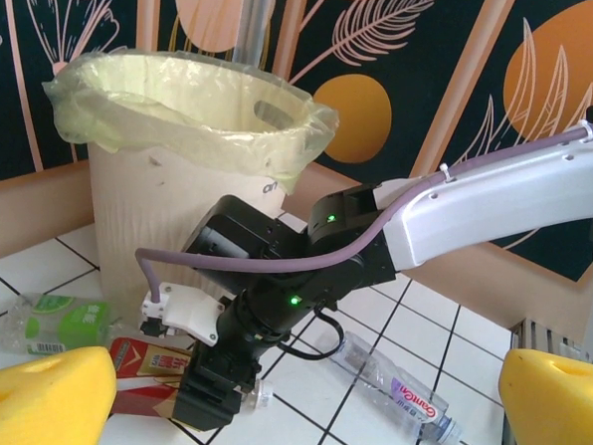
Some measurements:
Input: Who's closer to the camera, point 112,19 or the green-labelled bottle located at 56,322? Reply in plain English.
Output: It's the green-labelled bottle located at 56,322.
Input: what depth is point 11,210 at
Reply in plain English.
Output: That's 21.8 inches.
Input: What's the camera depth reading for point 448,226? Reply in plain English.
Output: Close to 11.1 inches.
Input: Compute the depth of point 221,159 in camera coordinates. Reply in plain English.
Output: About 14.8 inches from the camera.
Input: Could you tell me how far apart the green-labelled bottle located at 56,322 and point 448,226 really are? Reply in plain English.
Output: About 16.5 inches.
Input: In this picture, how far from the camera is point 541,88? Reply in plain English.
Output: 24.5 inches.
Input: Compute the norm of the vector from point 221,159 to point 112,19. Reply in plain English.
Output: roughly 13.7 inches
